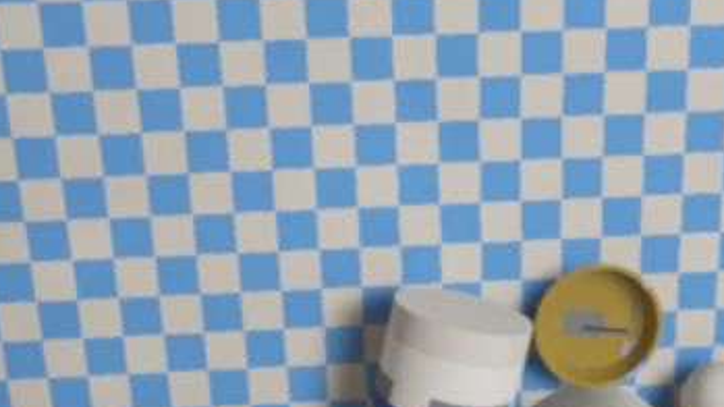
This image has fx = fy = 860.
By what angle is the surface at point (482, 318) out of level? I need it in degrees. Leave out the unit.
90
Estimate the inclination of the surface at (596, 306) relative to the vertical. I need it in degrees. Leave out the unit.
90
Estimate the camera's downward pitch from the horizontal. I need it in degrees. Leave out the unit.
80
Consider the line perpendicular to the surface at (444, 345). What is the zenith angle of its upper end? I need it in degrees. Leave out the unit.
18
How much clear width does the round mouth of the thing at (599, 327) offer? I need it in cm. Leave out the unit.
5.7
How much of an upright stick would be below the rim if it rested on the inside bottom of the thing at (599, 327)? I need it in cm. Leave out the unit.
1.1
